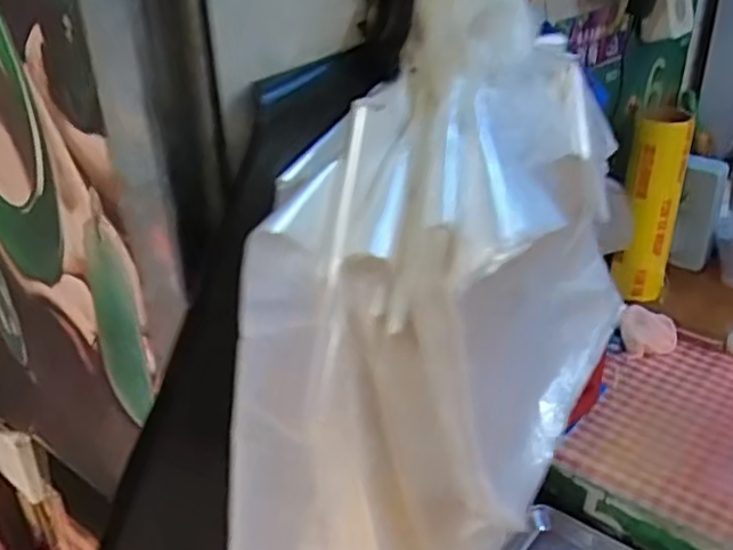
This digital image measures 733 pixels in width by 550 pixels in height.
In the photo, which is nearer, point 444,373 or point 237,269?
point 237,269

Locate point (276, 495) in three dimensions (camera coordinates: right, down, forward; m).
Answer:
(-0.052, 0.127, 0.430)

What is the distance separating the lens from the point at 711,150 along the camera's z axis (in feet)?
4.09

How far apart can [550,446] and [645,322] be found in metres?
0.73

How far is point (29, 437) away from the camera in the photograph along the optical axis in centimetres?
85.8

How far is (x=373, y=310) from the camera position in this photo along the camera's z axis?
0.41 meters

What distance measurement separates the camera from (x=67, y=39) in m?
0.43

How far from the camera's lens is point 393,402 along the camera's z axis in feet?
1.52

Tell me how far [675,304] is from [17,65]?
1.06 metres

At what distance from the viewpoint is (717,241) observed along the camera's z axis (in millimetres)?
1311

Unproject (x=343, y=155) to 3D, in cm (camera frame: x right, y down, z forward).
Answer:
(-1.2, -6.3, 39.7)

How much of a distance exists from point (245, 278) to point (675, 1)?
0.94m

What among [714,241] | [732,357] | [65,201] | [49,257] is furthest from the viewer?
[714,241]

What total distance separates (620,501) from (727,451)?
0.572 feet

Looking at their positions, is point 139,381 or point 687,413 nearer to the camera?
point 139,381

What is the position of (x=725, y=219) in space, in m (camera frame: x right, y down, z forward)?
(0.635, -0.098, 1.299)

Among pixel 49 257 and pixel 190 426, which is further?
pixel 49 257

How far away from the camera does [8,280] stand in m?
0.69

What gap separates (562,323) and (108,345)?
1.200 ft

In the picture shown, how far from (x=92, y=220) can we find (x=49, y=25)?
13.1 cm

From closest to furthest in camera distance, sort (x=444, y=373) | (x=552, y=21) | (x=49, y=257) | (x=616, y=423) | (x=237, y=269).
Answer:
(x=237, y=269) < (x=444, y=373) < (x=49, y=257) < (x=552, y=21) < (x=616, y=423)

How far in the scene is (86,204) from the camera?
1.683ft

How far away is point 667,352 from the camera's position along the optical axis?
46.37 inches
